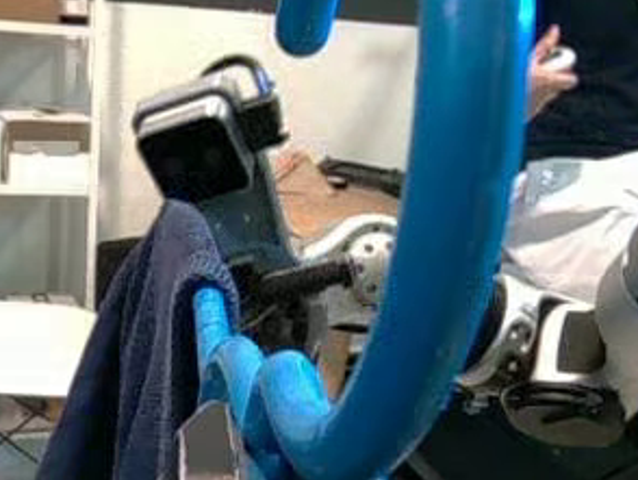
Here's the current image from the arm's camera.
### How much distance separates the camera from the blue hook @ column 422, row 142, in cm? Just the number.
6.0

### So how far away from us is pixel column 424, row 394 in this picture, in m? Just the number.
0.063

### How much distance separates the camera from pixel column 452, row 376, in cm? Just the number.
6.3

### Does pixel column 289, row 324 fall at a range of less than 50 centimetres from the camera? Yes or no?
Yes

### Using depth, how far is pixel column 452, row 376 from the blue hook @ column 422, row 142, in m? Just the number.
0.016

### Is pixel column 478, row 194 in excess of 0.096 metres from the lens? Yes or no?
No

